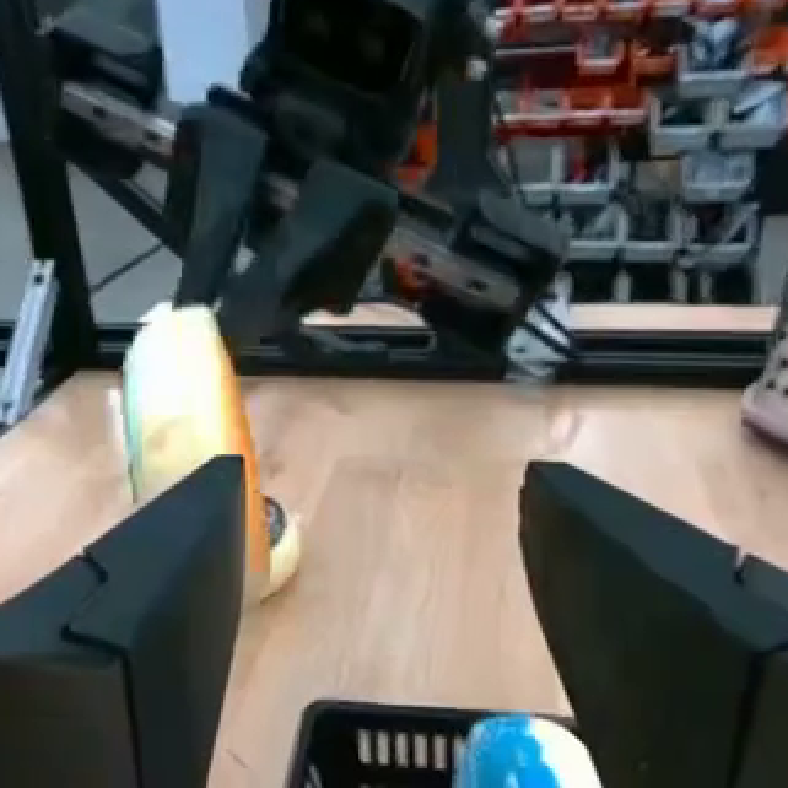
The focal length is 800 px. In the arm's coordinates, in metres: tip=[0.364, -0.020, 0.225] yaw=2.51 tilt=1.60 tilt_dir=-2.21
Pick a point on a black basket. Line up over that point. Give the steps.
Black basket: at (389, 747)
Spot straight below the gripper: below the picture
Error right in the picture ≈ 0.010 m
Error up in the picture ≈ 0.131 m
Picture right, in the arm's axes = (cos(yaw), sin(yaw)) = (cos(2.51), sin(2.51)) = (-0.807, 0.590)
Picture up, in the arm's axes = (-sin(yaw), cos(yaw)) = (-0.590, -0.807)
Move = error right · picture right + error up · picture up = 0.010 · (-0.807, 0.590) + 0.131 · (-0.590, -0.807) = (-0.085, -0.100) m
New position = tip + move = (0.364, -0.020) + (-0.085, -0.100) = (0.279, -0.120) m
Length of the move = √((-0.085)² + (-0.100)²) = 0.131 m
Lined up before the move (within 0.02 m)? 0.131 ≥ 0.02, so no
